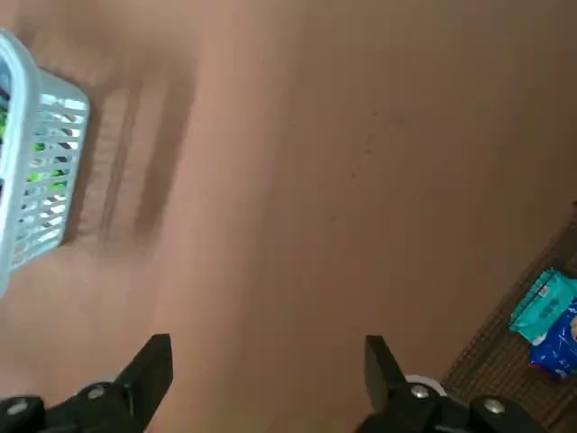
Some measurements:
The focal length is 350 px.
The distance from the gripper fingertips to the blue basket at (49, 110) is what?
Right now, the blue basket at (49, 110) is 407 mm from the gripper tips.

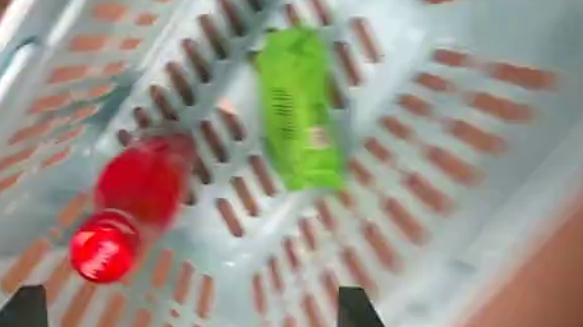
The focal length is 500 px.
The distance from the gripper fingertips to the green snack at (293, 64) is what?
Right now, the green snack at (293, 64) is 200 mm from the gripper tips.

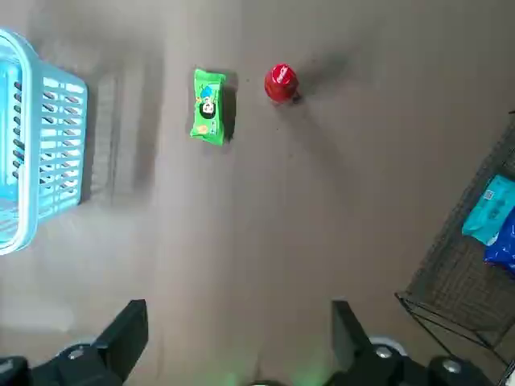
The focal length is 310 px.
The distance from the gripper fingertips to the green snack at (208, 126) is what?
Right now, the green snack at (208, 126) is 442 mm from the gripper tips.

